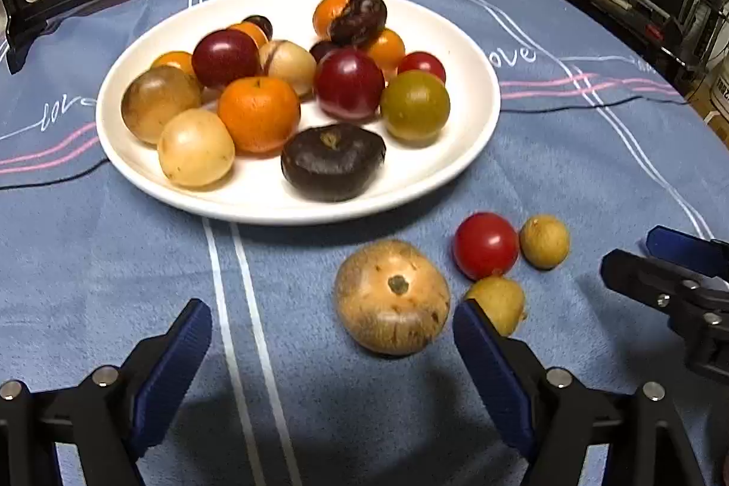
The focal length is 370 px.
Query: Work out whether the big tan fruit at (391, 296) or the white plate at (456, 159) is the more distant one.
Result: the white plate
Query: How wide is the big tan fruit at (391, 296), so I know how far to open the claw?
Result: 4.1 cm
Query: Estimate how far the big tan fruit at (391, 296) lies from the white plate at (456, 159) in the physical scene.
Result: 7.2 cm
